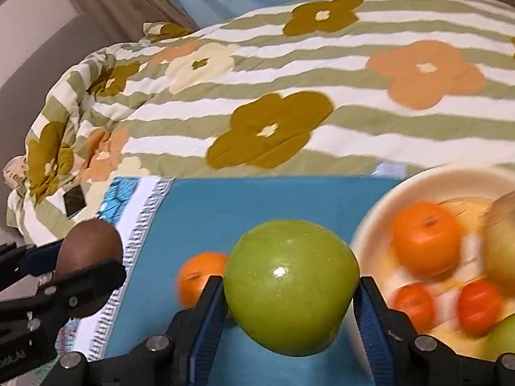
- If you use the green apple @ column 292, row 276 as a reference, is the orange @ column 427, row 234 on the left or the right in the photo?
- Right.
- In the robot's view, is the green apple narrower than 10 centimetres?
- Yep.
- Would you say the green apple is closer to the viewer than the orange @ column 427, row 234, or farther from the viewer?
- Closer.
